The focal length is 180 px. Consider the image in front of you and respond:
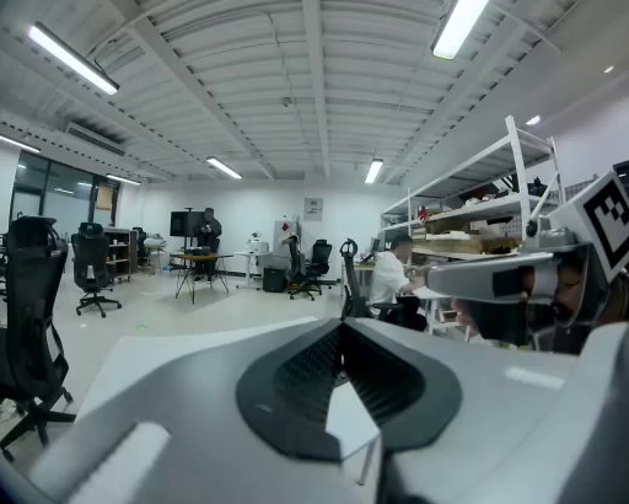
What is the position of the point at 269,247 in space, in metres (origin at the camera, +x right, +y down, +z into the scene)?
(-1.150, -0.100, 4.756)

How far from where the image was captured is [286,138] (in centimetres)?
301.1

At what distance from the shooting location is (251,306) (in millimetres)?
2952

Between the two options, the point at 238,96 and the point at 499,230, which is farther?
the point at 238,96

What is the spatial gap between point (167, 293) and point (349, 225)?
13.479 feet

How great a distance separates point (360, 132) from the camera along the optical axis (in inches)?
104.48

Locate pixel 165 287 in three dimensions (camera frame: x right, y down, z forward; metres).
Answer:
(-2.995, 0.761, 3.287)

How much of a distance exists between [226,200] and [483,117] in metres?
5.74

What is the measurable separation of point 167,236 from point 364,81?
6.17 metres

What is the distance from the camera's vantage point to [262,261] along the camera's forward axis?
471.5 cm

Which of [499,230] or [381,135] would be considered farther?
[381,135]

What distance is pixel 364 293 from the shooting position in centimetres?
362.5

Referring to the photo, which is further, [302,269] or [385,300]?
[302,269]

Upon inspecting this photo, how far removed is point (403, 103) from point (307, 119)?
56.07 inches

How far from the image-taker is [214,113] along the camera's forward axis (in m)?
2.04

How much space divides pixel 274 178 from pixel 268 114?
2.52m

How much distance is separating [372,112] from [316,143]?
1.32 metres

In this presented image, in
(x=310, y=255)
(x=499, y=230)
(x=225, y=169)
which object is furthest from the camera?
(x=310, y=255)

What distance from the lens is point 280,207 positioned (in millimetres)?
4800

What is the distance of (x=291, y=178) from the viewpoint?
15.812 feet

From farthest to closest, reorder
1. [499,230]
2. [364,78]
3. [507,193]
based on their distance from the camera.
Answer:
[364,78]
[499,230]
[507,193]

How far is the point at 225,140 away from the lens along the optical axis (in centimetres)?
310.0

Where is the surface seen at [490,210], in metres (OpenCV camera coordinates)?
(1.478, -0.312, 1.145)
